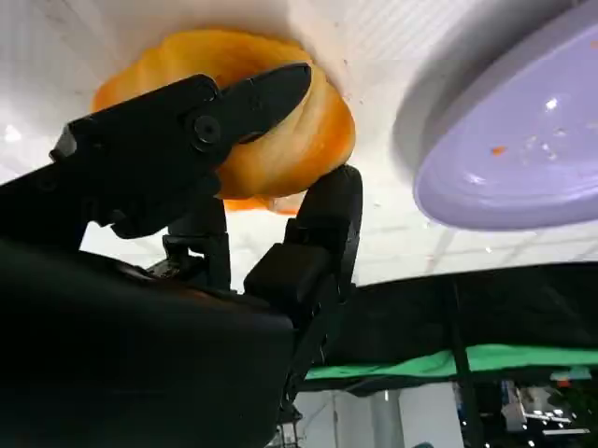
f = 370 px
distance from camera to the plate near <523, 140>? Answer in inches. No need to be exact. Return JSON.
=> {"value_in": 8}
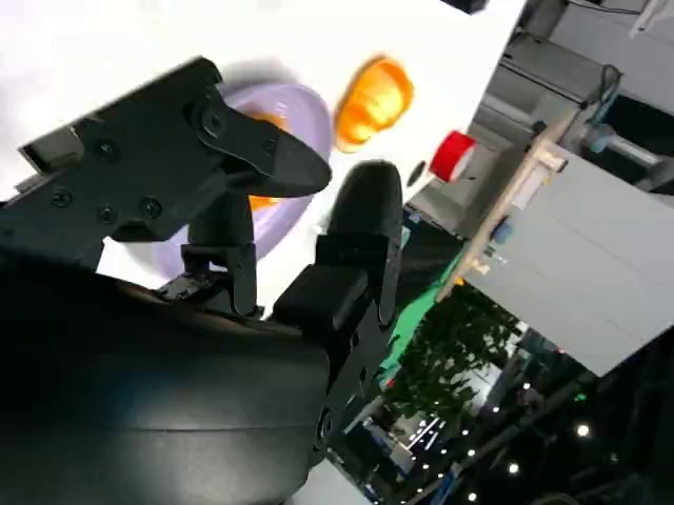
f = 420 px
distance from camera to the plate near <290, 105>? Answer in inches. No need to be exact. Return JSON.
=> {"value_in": 13}
